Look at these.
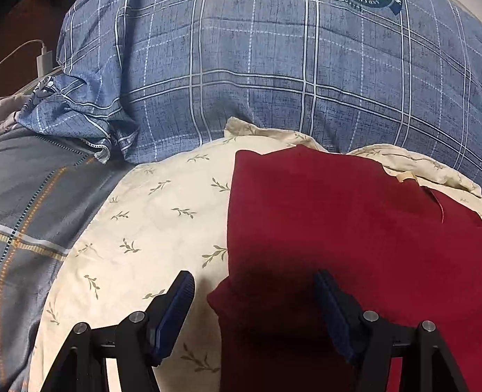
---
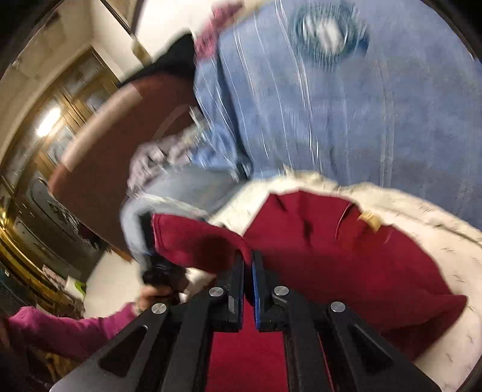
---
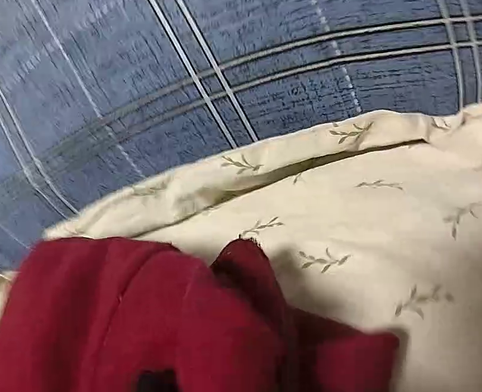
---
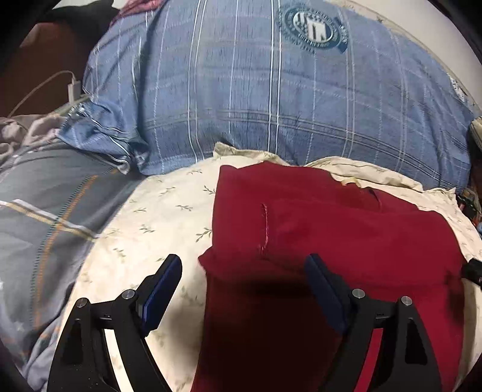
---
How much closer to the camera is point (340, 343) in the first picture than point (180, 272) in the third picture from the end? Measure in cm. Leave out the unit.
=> 21.4
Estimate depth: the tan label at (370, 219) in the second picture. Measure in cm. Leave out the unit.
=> 25.0
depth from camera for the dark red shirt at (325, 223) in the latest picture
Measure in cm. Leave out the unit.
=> 20.6
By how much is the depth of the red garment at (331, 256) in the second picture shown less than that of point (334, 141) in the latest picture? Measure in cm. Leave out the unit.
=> 8.7
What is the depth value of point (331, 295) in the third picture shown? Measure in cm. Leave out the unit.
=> 15.6
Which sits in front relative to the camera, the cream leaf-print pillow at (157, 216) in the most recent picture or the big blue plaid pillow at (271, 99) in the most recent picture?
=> cream leaf-print pillow
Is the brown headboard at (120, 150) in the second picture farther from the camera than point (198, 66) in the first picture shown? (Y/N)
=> Y
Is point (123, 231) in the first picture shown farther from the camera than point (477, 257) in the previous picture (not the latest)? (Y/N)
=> Y
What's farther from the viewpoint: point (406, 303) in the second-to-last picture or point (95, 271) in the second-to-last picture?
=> point (95, 271) in the second-to-last picture
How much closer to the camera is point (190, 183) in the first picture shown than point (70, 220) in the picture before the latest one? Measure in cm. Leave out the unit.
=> 3.7
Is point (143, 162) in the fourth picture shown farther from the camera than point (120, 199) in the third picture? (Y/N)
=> Y
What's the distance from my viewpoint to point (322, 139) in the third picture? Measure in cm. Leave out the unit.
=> 21.4
